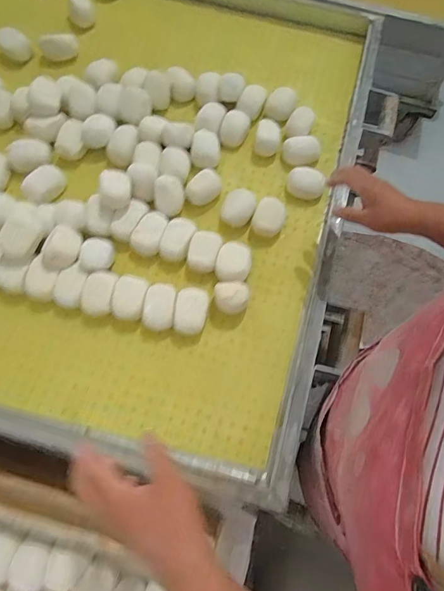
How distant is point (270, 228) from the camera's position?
676 mm

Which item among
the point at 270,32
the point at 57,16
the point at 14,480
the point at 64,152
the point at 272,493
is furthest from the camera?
the point at 57,16

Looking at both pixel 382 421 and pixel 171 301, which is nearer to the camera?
pixel 382 421

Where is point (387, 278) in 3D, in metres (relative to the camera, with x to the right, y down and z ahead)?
(0.700, -0.078, 1.466)

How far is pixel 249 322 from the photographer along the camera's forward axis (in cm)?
63.0

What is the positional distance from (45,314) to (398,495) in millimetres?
610

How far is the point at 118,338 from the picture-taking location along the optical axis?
639 millimetres

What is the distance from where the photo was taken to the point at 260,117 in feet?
2.47

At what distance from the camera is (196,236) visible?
0.64 meters

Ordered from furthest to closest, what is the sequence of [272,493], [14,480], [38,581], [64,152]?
[64,152] > [14,480] > [38,581] > [272,493]

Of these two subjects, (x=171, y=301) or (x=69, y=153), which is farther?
(x=69, y=153)

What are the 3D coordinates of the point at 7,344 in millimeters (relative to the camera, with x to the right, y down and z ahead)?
(-351, 77, 666)

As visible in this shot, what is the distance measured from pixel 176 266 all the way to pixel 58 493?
39.5 cm

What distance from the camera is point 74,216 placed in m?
0.66

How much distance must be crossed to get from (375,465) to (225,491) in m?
0.31

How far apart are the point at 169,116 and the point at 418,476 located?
2.492 ft

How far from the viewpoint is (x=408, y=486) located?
23.8 cm

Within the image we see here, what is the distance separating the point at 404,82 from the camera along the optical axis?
137.4 cm

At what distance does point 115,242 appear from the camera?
0.68 m

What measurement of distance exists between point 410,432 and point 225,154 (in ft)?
2.02

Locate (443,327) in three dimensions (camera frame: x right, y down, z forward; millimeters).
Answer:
(179, 25, 279)

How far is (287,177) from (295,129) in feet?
0.38

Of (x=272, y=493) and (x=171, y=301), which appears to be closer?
(x=272, y=493)
